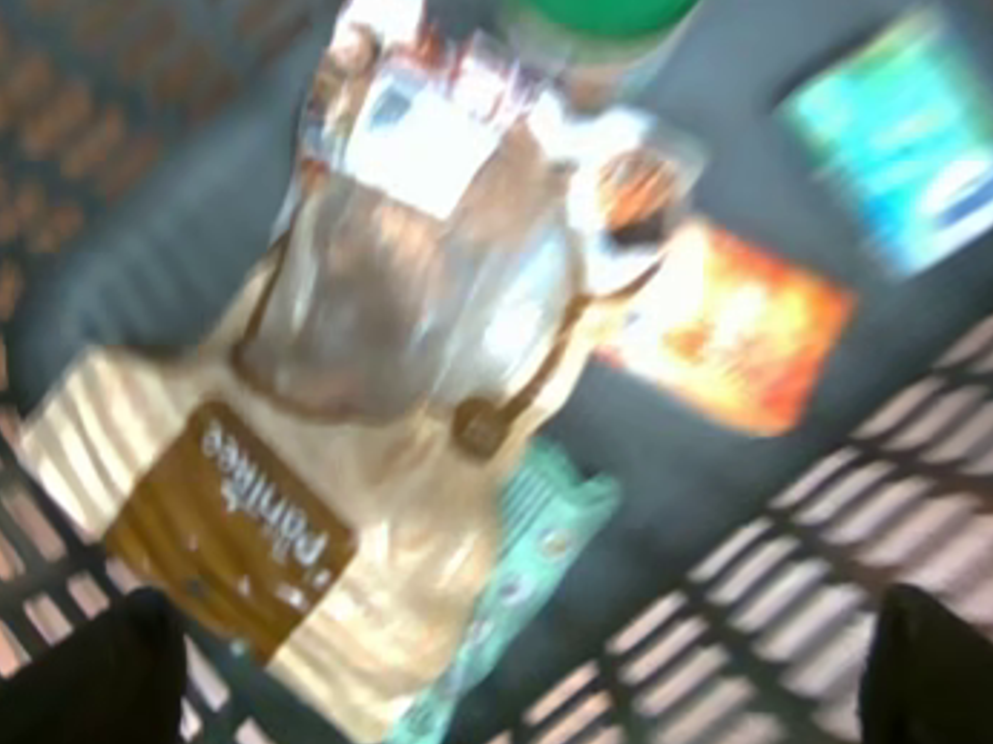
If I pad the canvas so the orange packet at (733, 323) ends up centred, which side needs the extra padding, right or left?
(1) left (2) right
(2) right
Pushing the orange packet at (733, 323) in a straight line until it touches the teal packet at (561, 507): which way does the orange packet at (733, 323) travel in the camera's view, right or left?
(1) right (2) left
(2) left
